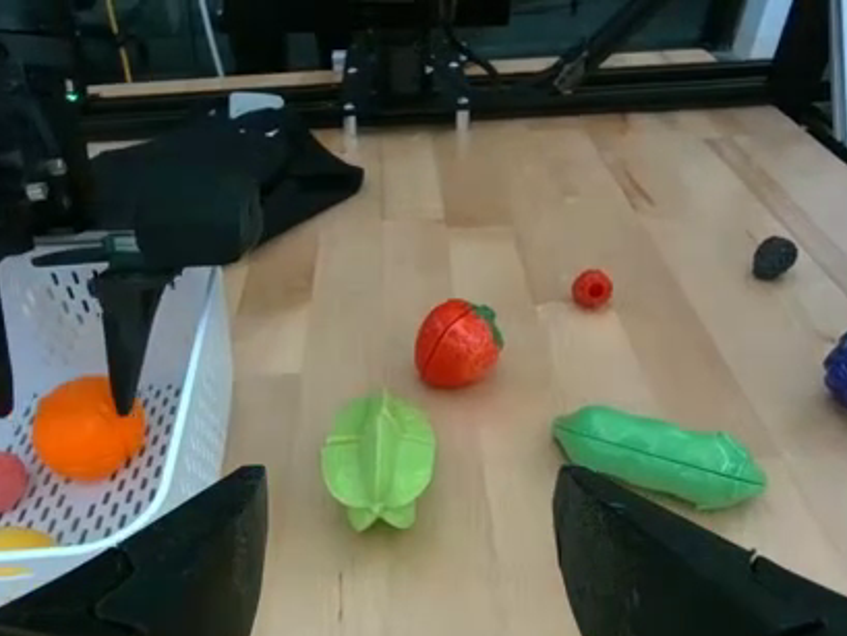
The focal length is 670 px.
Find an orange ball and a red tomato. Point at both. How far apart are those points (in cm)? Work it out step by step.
Orange ball: pixel (88, 438), depth ≈ 31.1 cm
Red tomato: pixel (460, 340), depth ≈ 34.3 cm
Difference in the image plane ≈ 18.4 cm
Depth difference = 34.3 - 31.1 = 3.2 cm
Distance = sqrt(difference in the image plane^2 + depth difference^2) = sqrt(18.4^2 + 3.2^2) = 18.7 cm
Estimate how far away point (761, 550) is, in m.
0.278
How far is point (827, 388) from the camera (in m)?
0.348
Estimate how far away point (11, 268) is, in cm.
34.7
